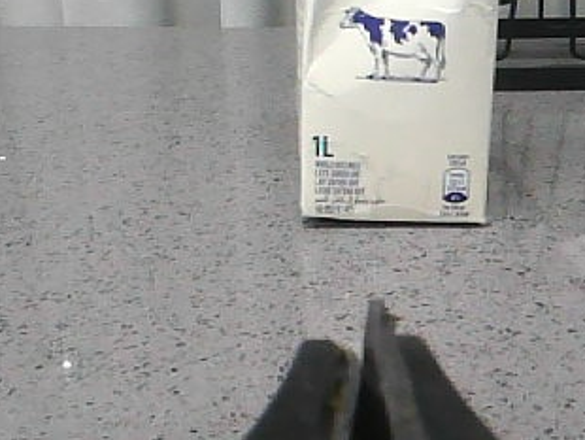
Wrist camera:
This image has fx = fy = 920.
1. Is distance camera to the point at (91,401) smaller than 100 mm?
Nope.
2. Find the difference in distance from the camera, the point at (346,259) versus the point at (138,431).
88 mm.
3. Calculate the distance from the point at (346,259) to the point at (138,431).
115 mm.
